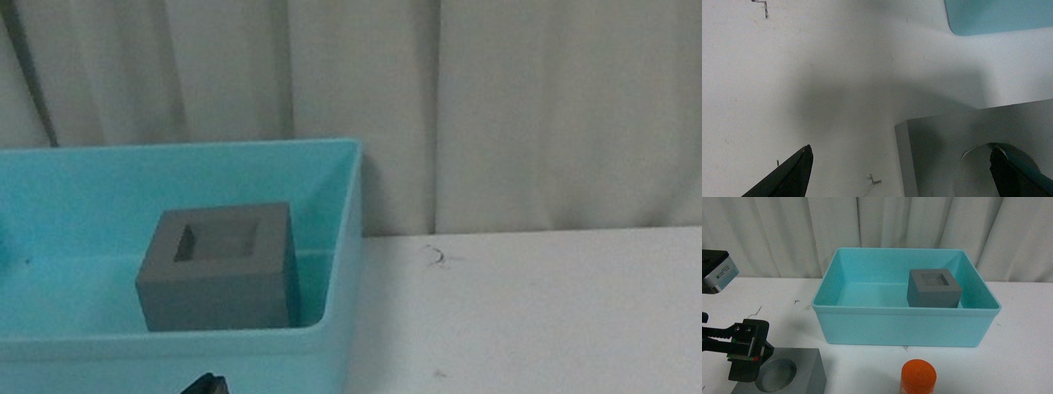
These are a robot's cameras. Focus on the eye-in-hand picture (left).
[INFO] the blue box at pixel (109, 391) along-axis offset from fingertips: 20.5 centimeters
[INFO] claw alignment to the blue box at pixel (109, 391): left 18.0 centimeters, then down 19.8 centimeters
